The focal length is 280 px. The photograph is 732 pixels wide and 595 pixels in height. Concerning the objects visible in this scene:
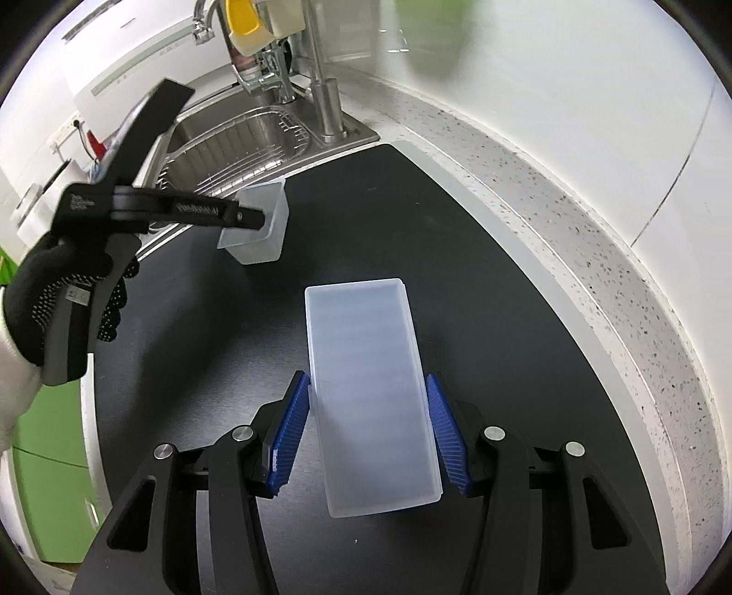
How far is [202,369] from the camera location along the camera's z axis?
0.648 ft

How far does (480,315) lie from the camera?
19.8 cm

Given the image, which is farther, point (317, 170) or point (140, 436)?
point (317, 170)

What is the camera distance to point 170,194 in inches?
4.93

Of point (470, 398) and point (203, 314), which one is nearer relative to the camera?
point (470, 398)

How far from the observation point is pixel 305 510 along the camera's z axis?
0.145 meters

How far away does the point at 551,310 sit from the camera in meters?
0.193

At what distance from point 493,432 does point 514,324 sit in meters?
0.141

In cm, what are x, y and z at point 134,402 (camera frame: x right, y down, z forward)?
(-21.9, 8.7, 18.6)

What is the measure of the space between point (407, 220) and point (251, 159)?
0.494 m

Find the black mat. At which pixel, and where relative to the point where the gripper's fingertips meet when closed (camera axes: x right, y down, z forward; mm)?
(457, 256), offset (74, -81, 95)

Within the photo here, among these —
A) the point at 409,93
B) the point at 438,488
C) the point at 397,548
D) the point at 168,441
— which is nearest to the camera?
the point at 438,488

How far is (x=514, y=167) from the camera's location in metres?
0.214

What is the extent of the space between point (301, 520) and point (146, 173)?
2.196 feet

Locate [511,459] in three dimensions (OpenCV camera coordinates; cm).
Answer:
(3.9, 4.1, 6.1)

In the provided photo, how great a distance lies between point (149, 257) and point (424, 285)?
0.327 metres

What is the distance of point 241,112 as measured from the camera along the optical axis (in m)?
0.706

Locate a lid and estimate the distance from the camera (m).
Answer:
(370, 393), 0.116 m

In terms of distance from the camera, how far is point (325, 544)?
13.2cm
